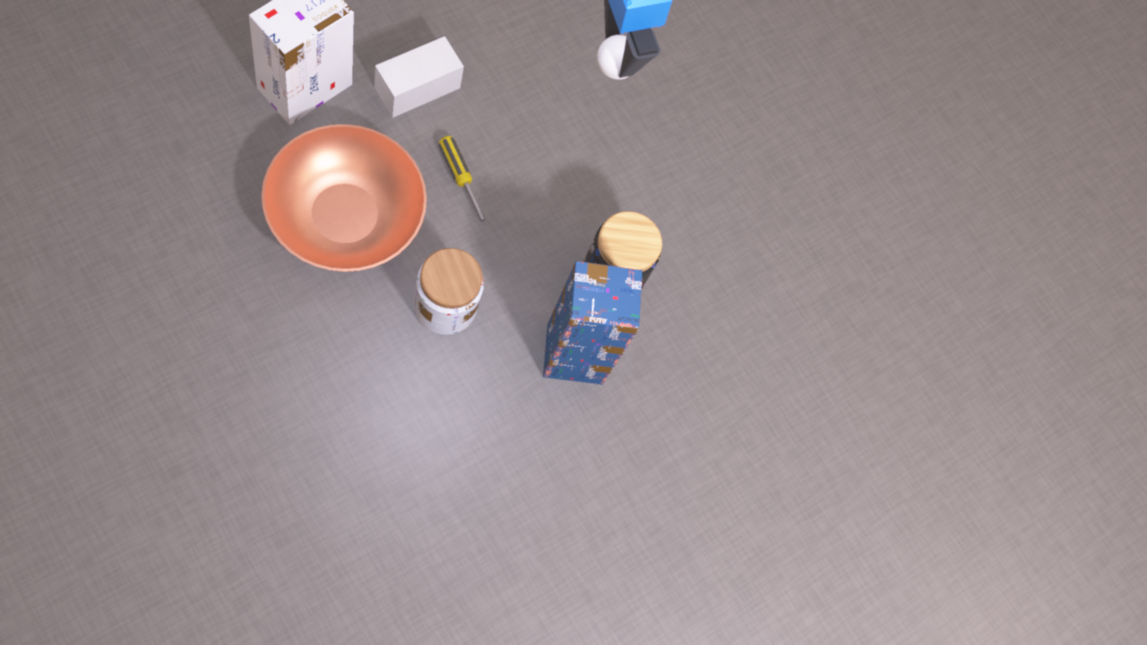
How far away does the screwdriver located at <459, 169> sit from the point where this was shot?
Answer:
Around 1.54 meters.
Work out how far the block located at <418, 76> is from the screwdriver located at <459, 169>.
Answer:
Around 0.12 meters.
Which is more close to camera, pixel <940, 326> or pixel <635, 42>?
Answer:
Pixel <635, 42>.
